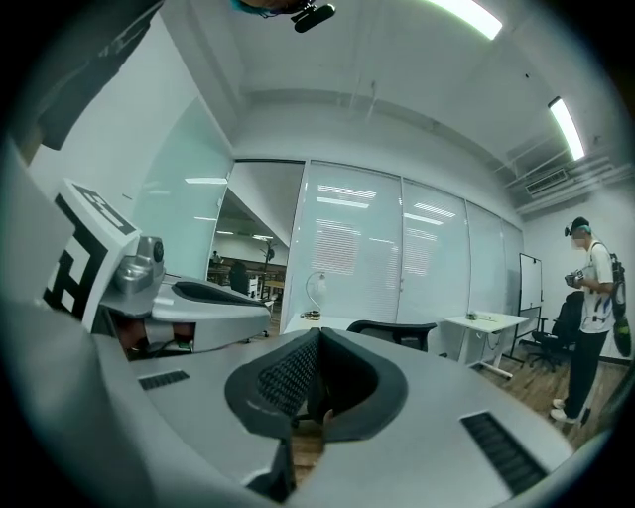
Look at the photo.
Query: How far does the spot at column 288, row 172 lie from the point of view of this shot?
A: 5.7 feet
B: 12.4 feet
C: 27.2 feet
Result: A
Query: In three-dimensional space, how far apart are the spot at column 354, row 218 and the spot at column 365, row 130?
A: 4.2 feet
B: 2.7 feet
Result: A
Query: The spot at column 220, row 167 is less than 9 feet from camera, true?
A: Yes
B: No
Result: A
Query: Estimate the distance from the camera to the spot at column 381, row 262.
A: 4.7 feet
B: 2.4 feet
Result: A
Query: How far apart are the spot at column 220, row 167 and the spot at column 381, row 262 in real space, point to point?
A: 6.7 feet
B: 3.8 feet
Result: A
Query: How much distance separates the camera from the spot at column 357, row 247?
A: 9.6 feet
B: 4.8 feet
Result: B
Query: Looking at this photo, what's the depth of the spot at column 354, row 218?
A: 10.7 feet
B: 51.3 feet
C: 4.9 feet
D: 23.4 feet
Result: C
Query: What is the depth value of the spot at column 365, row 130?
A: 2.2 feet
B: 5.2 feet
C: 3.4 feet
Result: B
